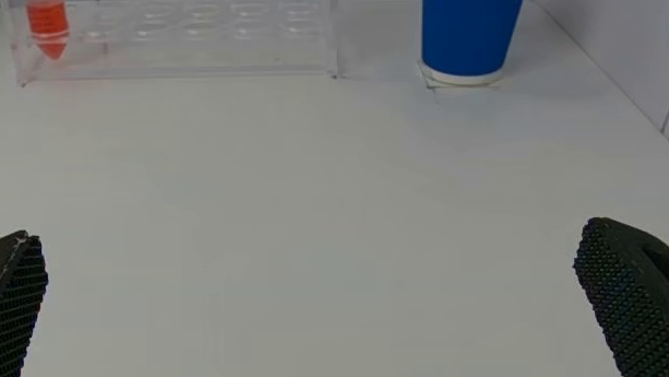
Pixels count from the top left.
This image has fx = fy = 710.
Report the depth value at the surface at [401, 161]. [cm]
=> That's 43.7 centimeters.
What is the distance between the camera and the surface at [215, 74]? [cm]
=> The camera is 53.5 centimeters from the surface at [215, 74].
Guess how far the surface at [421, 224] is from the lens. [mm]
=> That's 382 millimeters.
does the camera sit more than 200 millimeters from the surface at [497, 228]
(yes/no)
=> Yes.
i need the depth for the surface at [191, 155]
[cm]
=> The surface at [191, 155] sits about 43.3 centimeters away.
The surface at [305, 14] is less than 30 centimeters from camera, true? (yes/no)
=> No.
